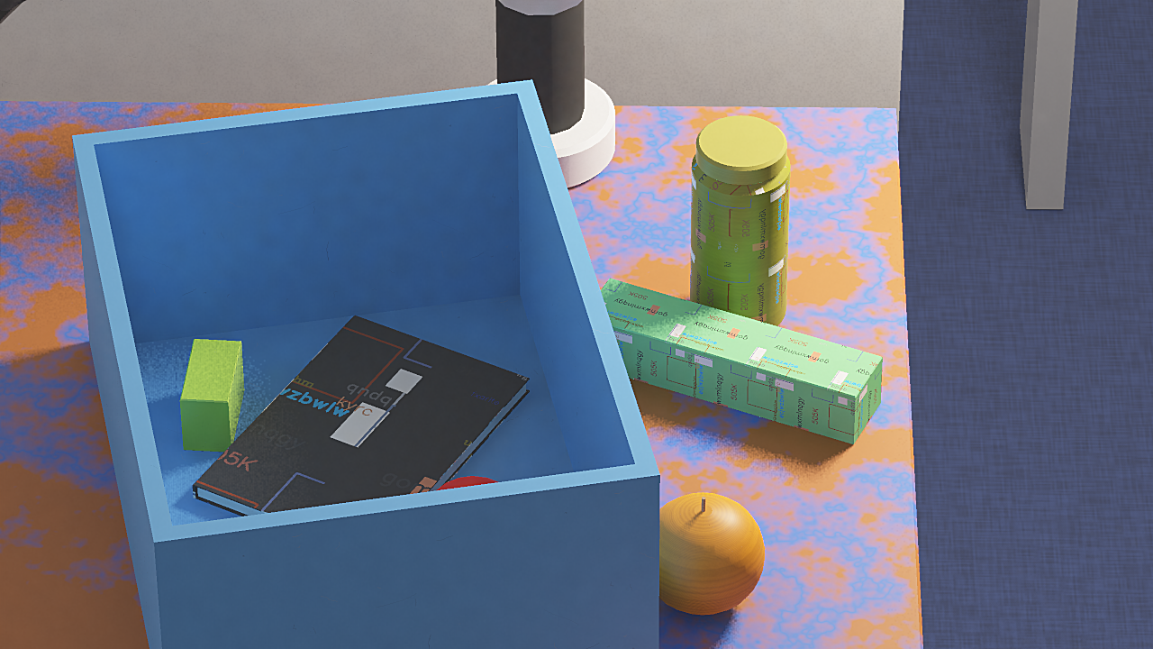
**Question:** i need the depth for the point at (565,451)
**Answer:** I'd say 3.25 m.

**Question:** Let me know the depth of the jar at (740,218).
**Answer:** 3.27 m or so.

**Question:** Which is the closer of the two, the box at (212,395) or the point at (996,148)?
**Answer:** The nearer one is the box at (212,395).

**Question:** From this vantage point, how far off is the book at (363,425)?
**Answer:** About 3.25 m.

